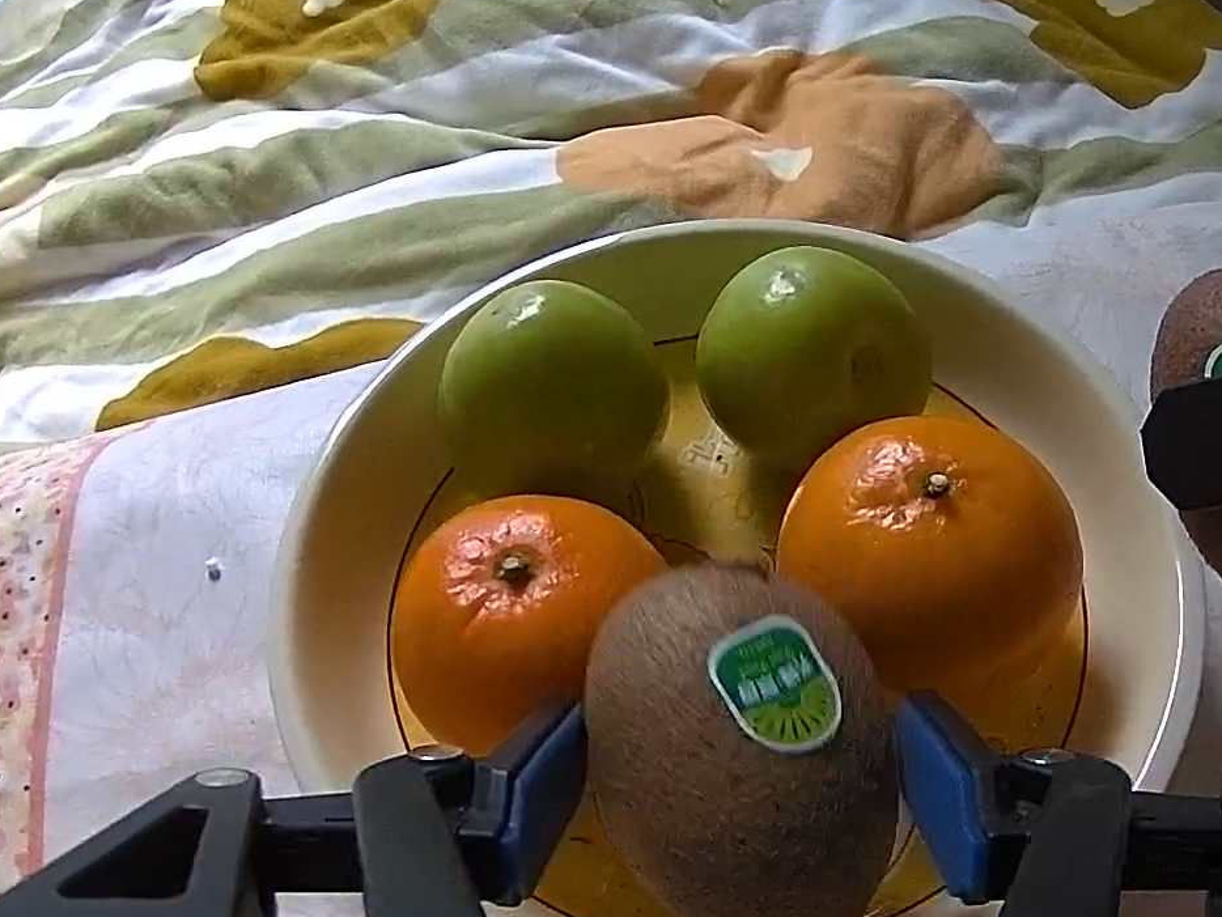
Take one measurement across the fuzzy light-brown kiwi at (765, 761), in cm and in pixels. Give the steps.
Real size ≈ 4.2 cm
Edge pixels: (590, 775), (892, 752)
Size in the image = √((892 − 590)² + (775 − 752)²) = 303 px
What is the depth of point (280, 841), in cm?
9.2
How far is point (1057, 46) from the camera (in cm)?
70.1
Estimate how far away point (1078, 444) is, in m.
0.227
